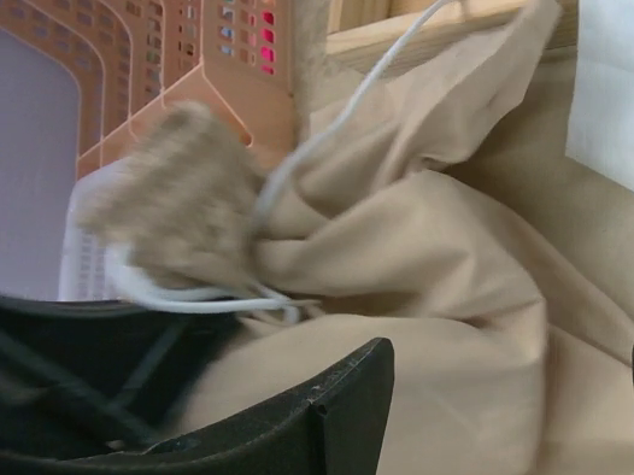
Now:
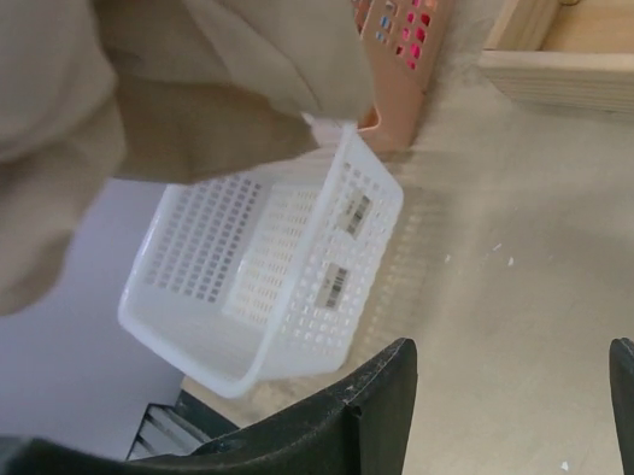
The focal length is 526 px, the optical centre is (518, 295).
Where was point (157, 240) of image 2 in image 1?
hidden
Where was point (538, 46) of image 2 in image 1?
[385, 10]
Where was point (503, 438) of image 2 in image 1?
hidden
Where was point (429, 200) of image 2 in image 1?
hidden
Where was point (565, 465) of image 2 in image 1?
hidden
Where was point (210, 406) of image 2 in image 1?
hidden
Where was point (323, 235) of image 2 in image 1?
hidden
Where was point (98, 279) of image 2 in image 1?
hidden
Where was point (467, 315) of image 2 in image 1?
hidden
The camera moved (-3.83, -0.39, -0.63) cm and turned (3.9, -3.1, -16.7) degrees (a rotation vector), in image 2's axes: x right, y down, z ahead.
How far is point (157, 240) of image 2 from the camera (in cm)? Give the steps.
Same point in image 1: hidden, so can't triangulate
Estimated depth ~ 61.2 cm
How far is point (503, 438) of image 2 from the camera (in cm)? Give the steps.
Same point in image 1: hidden, so can't triangulate
Estimated depth ~ 38.0 cm
